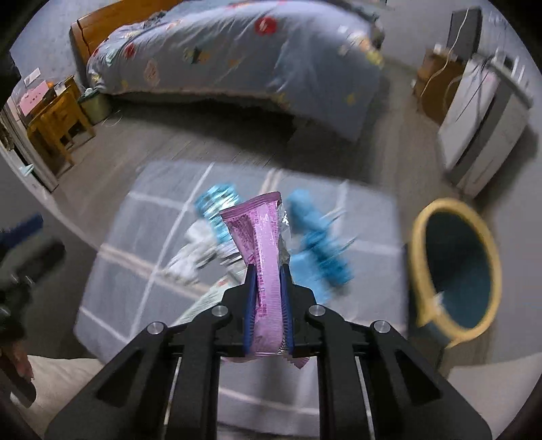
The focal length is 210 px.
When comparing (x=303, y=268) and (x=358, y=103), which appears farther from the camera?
(x=358, y=103)

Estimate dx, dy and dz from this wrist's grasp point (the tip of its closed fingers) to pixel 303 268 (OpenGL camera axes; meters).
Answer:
(0.041, -0.020, -0.118)

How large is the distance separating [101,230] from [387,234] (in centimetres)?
85.1

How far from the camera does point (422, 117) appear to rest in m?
0.983

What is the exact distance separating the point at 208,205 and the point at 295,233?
14.5 cm

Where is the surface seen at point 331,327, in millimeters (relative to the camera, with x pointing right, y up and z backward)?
(23, -39, -68)

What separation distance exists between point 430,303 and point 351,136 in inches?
19.66

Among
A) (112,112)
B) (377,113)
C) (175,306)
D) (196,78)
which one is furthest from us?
(112,112)

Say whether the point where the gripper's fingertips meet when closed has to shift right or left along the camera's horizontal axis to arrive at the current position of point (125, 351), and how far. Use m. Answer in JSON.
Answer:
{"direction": "left", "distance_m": 0.052}

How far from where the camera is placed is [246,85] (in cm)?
57.8

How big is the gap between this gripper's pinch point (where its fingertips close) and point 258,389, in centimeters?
18.4

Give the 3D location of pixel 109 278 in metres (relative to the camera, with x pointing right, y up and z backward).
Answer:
(-0.269, -0.096, -0.268)

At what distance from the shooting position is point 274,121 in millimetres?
848

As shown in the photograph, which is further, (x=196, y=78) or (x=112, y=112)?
(x=112, y=112)

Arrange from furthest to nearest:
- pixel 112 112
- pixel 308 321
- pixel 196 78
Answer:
pixel 112 112 > pixel 196 78 > pixel 308 321

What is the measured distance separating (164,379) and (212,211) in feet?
0.940

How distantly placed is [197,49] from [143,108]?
2.468 ft

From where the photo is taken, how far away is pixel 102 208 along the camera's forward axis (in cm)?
63.3

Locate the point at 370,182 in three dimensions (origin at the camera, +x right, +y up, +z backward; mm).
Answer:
(359, 139, -664)

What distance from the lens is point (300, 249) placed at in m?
0.295

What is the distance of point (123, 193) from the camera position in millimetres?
664

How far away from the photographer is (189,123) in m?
0.875

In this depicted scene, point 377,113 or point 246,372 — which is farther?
point 377,113

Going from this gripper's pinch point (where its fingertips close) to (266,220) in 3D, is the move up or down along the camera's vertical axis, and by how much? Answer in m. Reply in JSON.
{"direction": "up", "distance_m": 0.037}

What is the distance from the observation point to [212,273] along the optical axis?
0.282m

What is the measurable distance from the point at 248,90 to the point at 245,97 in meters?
0.071

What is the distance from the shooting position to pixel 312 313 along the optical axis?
0.076 meters
